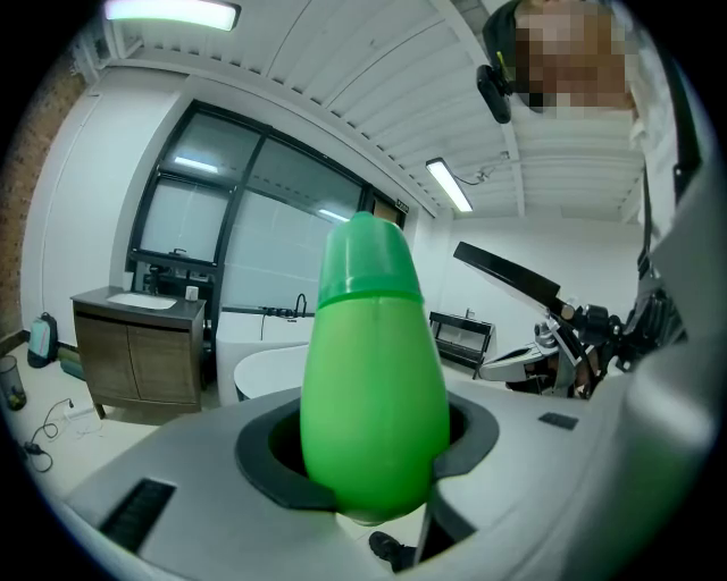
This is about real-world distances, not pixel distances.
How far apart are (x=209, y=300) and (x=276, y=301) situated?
686 mm

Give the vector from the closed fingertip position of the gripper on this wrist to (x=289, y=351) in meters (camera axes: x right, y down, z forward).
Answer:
(-0.522, 0.361, 0.954)

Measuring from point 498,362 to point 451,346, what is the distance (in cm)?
267.0

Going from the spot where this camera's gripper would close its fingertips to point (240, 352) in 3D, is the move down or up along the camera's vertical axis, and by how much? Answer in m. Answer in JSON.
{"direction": "down", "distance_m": 0.341}

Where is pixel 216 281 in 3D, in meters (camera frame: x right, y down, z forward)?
(-1.388, -0.073, 1.304)

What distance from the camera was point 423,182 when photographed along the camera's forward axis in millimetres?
2383

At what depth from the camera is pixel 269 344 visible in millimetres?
1027

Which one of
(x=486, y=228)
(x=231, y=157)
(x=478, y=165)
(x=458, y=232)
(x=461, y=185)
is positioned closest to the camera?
(x=231, y=157)

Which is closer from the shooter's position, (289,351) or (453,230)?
(289,351)

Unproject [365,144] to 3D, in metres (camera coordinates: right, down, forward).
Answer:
(-0.005, -1.758, 1.709)

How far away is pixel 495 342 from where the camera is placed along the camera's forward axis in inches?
90.65

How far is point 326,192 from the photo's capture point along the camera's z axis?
1989 mm

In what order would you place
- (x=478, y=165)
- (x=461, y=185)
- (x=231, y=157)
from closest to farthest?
(x=231, y=157)
(x=478, y=165)
(x=461, y=185)

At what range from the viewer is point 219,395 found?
86.0 cm

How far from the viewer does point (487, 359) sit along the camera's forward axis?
7.666 feet

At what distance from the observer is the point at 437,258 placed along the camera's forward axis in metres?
3.024

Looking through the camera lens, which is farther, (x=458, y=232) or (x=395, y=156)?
(x=458, y=232)

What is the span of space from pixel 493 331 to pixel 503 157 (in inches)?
97.44

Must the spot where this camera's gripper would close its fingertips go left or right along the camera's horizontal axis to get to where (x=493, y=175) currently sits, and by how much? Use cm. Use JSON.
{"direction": "right", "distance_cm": 169.1}

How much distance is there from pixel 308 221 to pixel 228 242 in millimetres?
896

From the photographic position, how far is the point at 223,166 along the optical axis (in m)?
1.176

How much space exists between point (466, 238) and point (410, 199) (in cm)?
125.4

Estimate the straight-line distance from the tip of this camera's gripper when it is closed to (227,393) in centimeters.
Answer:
135.3

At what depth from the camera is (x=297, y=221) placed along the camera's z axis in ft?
5.891

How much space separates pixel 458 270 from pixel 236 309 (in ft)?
10.863

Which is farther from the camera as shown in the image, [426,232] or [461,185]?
[426,232]

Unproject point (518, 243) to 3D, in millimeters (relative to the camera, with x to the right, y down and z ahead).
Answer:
(2472, -754, 2187)
